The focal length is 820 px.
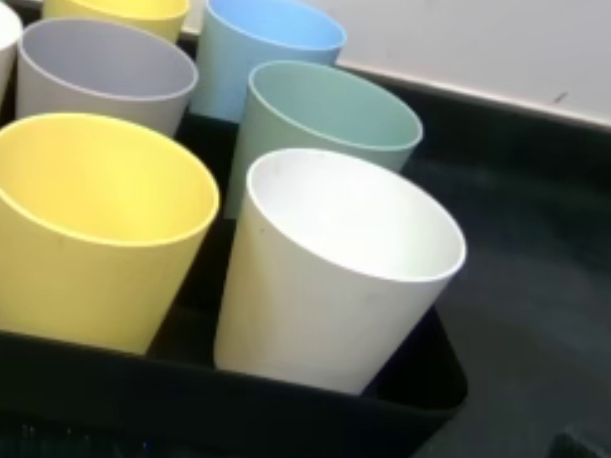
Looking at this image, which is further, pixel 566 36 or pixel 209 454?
pixel 566 36

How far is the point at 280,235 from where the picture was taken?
260 millimetres

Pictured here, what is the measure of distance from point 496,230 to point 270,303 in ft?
0.876

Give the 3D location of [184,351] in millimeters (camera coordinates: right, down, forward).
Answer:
(-49, 49, 330)

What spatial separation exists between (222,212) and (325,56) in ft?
0.323

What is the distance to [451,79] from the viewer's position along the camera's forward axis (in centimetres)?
53.3

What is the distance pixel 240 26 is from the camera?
17.33 inches

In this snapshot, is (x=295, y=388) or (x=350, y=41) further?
(x=350, y=41)

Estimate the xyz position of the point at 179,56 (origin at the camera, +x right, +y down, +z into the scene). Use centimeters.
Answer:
(-5.5, -7.5, 35.3)

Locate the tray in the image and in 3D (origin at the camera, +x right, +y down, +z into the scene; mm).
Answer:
[74, 373], at (-74, 47, 255)

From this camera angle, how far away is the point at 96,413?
0.887 feet

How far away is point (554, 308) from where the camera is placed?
0.459 meters

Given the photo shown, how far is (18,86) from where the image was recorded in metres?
0.326

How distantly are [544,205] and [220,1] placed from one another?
0.254 meters

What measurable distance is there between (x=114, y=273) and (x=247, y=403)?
6.8 cm

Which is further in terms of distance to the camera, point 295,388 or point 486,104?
point 486,104

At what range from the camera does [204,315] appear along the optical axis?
0.349 meters

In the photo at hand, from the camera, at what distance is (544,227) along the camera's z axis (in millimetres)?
536
